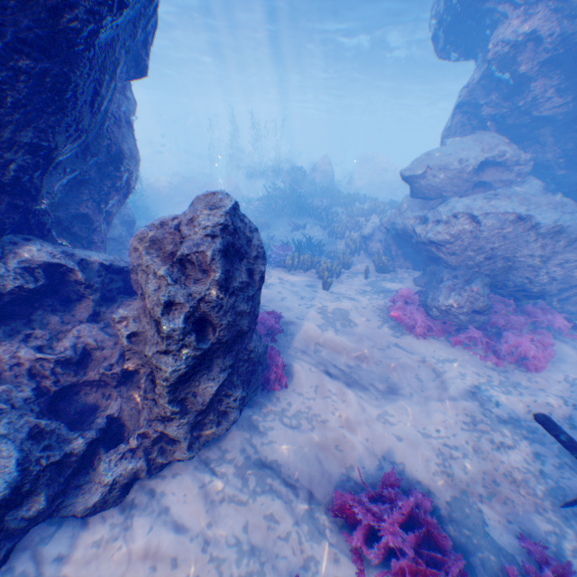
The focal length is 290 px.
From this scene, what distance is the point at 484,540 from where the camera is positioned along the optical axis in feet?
14.2

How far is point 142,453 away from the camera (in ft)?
13.7

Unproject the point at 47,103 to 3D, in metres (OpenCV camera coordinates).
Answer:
(-2.97, -2.28, 3.56)

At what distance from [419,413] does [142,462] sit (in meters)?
5.42

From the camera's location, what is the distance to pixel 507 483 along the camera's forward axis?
509 centimetres

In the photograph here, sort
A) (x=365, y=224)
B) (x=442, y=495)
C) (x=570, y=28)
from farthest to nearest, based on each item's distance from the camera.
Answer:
1. (x=365, y=224)
2. (x=570, y=28)
3. (x=442, y=495)

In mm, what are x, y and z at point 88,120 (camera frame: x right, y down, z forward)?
(-3004, -2529, 4340)

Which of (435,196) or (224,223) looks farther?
(435,196)

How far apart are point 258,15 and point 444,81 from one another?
70.3ft

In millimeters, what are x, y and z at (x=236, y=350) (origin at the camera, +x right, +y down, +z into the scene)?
(-854, 1017, 4750)

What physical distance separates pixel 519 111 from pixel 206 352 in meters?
12.3

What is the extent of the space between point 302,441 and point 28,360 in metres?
4.55

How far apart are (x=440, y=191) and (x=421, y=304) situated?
440cm

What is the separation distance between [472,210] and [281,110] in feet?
202

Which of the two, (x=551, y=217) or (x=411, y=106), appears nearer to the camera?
(x=551, y=217)

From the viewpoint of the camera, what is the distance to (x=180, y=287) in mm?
3783

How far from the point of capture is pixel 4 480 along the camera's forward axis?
3137mm

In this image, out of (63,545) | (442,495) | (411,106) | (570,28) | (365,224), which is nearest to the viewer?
(63,545)

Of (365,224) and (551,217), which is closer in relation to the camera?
(551,217)

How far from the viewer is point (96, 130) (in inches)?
203

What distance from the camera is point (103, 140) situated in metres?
5.46

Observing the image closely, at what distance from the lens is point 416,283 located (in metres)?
10.9

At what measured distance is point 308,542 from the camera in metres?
4.14
